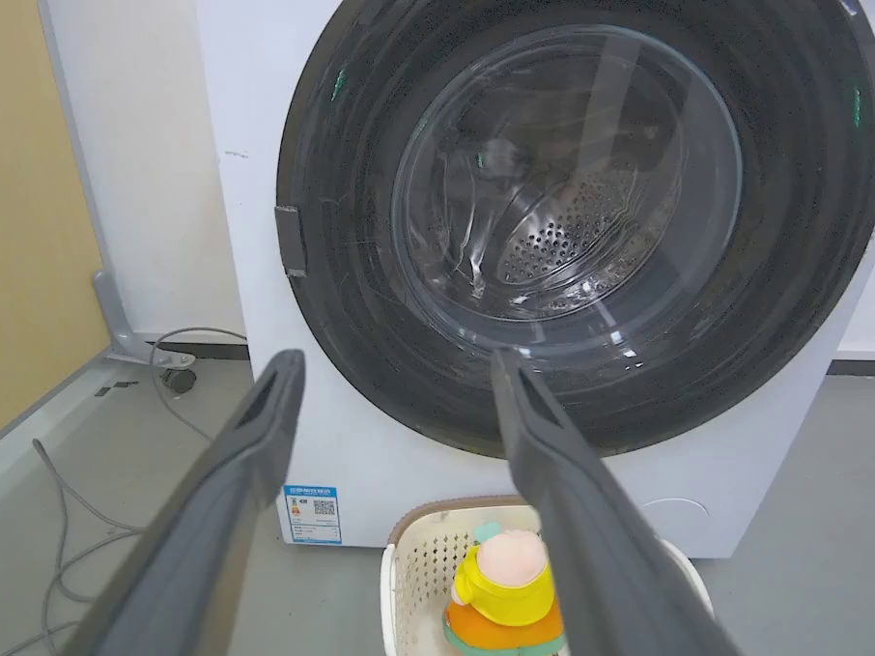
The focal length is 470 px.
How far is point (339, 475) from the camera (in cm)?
58.3
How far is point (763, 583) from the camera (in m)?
0.617
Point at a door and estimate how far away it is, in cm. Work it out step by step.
Position in the image: (806, 242)
Opposite edges: (278, 228), (873, 228)
Size in pixels = 873 - 278 = 595 px
Actual size ≈ 48.7 cm
Distance = focal length × actual size / size in pixels = 470 × 48.7 / 595 = 38.5 cm
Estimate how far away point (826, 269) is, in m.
0.386
